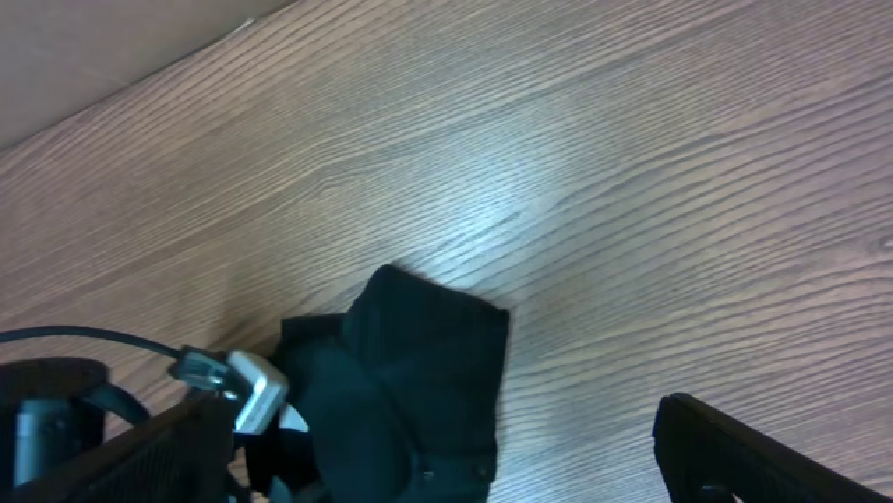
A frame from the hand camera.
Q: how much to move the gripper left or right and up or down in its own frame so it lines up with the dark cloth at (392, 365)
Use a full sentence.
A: It's 0.039 meters left and 0.152 meters down in the gripper's frame.
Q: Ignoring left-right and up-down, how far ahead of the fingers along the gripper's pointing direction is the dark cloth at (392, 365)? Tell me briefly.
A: Something like 0.205 meters.
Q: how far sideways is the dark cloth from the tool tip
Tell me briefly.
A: Roughly 0.039 meters left for the dark cloth.
